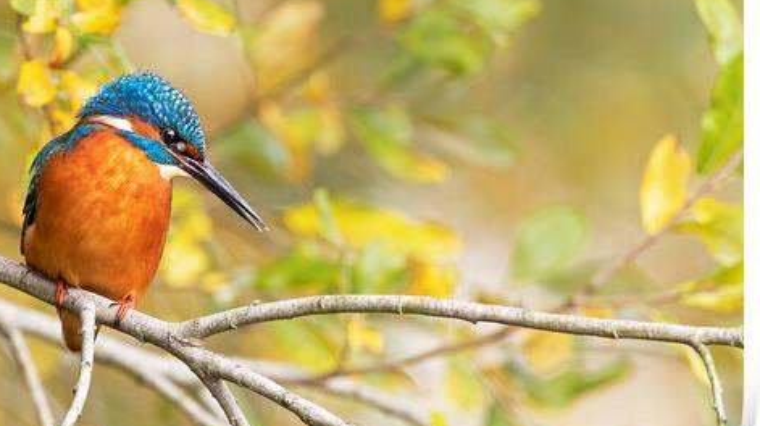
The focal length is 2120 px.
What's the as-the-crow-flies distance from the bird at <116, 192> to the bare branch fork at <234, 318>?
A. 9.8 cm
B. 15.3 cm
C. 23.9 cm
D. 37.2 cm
B
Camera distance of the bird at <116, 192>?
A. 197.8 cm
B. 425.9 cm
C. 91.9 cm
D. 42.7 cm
C
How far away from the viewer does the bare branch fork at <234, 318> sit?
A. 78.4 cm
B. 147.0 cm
A
